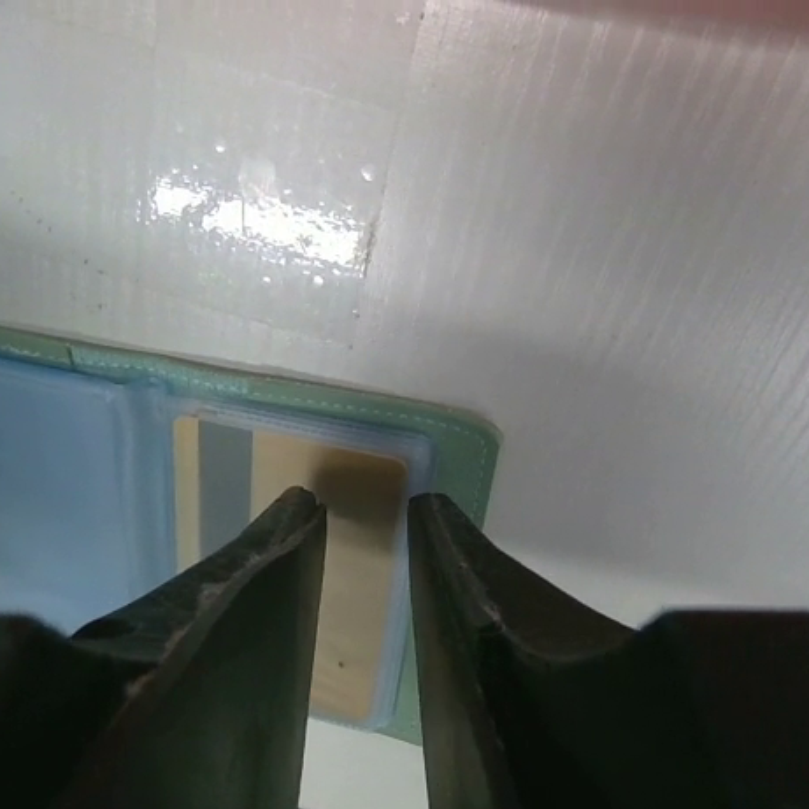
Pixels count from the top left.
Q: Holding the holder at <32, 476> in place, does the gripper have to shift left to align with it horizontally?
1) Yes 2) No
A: 1
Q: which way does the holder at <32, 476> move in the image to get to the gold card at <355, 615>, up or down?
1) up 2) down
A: 2
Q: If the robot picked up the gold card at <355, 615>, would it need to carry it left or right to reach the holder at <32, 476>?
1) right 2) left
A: 2
